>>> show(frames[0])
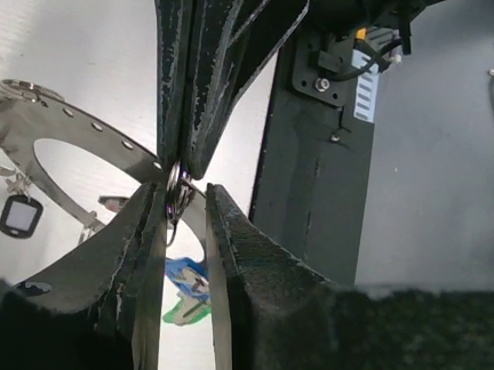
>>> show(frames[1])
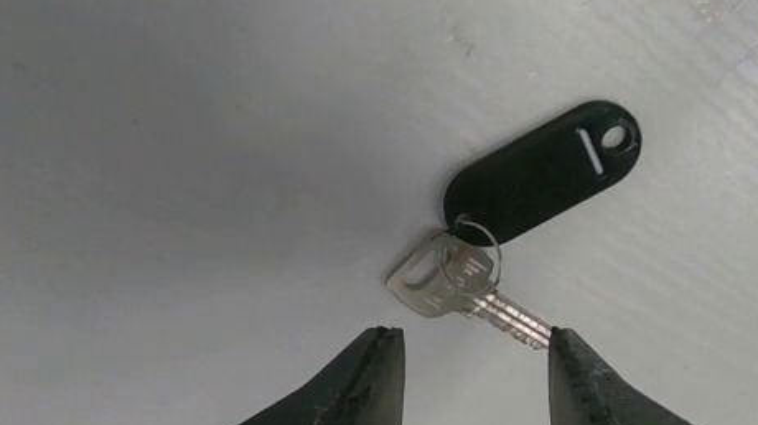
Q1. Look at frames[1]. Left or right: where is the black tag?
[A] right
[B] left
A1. A

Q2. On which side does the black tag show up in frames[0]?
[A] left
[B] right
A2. A

